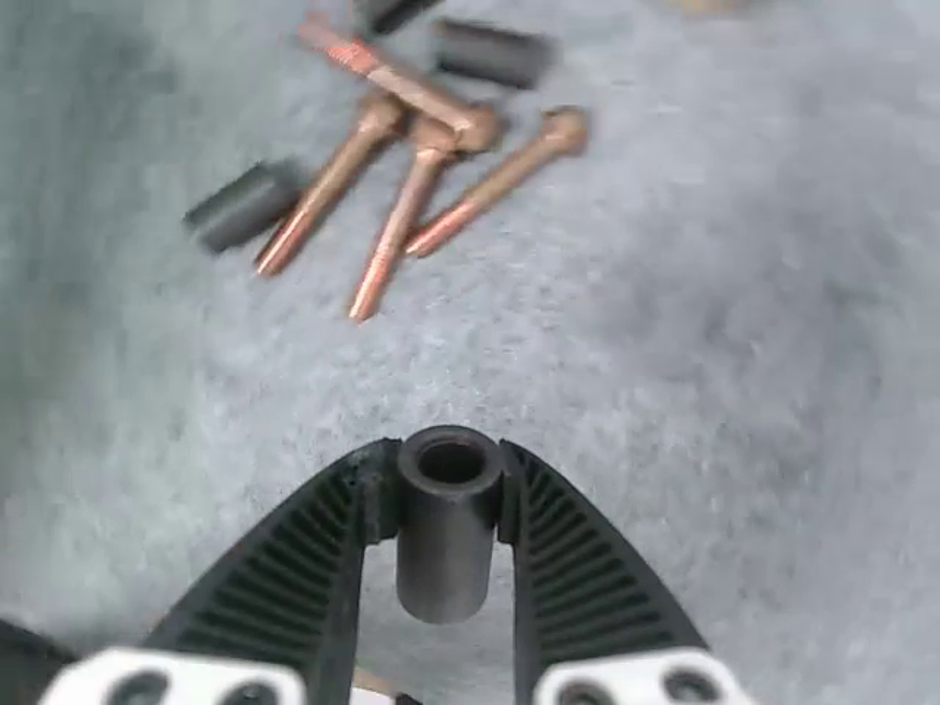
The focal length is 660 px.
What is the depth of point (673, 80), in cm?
24.5
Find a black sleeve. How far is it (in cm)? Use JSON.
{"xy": [444, 548], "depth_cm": 12.4}
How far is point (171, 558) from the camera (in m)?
0.263
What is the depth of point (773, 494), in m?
0.280
